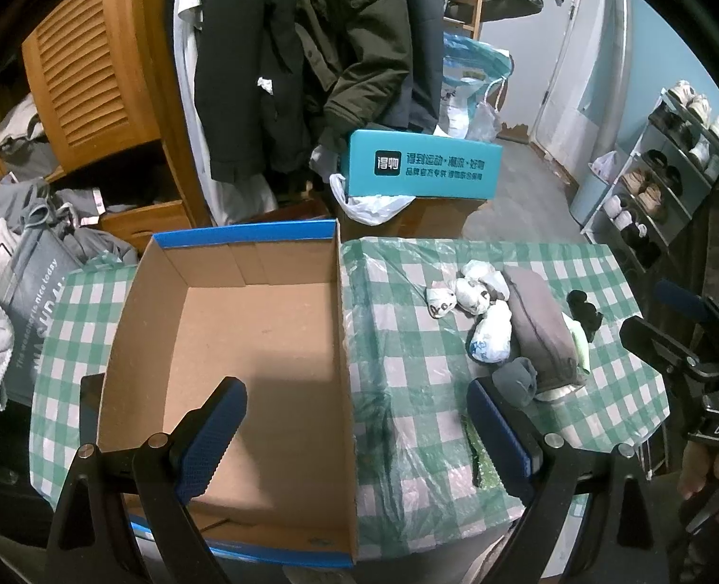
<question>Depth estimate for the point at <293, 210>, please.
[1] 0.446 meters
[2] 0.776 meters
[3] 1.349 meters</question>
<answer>[2] 0.776 meters</answer>
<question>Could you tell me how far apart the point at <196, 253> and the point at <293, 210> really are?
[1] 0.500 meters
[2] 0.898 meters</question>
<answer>[1] 0.500 meters</answer>
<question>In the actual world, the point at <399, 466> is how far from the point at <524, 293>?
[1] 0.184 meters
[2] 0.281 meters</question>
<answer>[2] 0.281 meters</answer>
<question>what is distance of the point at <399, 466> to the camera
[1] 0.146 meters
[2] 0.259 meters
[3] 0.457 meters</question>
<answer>[2] 0.259 meters</answer>
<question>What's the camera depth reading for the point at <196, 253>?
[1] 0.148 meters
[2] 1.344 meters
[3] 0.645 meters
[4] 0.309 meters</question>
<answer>[4] 0.309 meters</answer>
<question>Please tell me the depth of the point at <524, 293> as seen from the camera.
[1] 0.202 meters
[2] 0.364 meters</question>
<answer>[2] 0.364 meters</answer>
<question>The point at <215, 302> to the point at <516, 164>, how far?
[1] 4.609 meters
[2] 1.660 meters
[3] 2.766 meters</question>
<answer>[2] 1.660 meters</answer>
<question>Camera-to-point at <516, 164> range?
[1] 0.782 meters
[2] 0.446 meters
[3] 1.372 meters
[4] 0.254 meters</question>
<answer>[3] 1.372 meters</answer>
